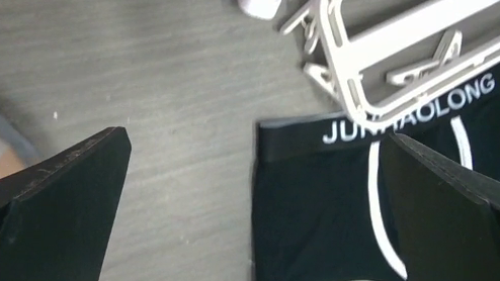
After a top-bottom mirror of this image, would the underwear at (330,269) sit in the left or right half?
right
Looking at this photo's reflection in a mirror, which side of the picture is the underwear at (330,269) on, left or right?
left
